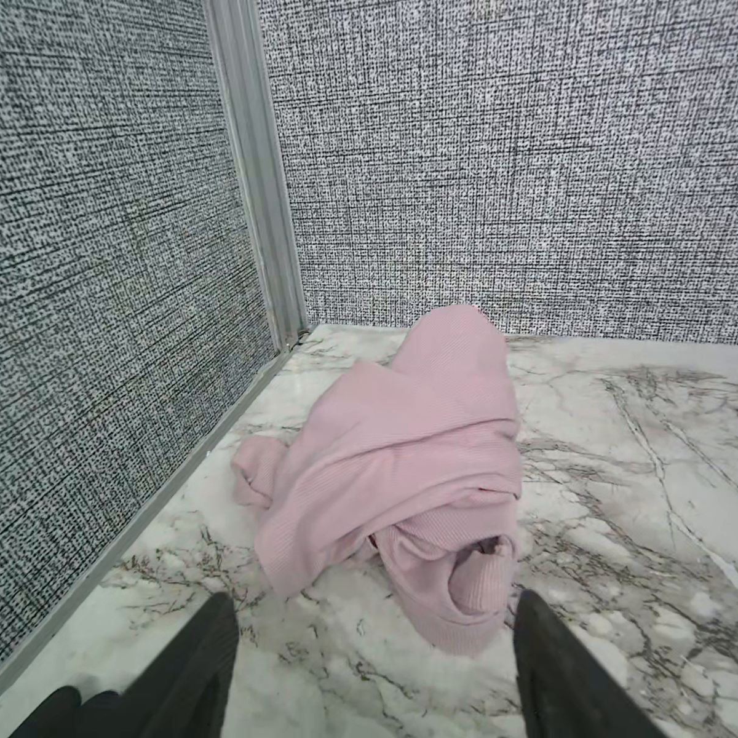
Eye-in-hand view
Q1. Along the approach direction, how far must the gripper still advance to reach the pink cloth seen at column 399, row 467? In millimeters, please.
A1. 131 mm

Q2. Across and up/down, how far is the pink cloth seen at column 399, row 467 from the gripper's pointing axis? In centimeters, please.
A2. 2.0 cm to the right; 6.3 cm down

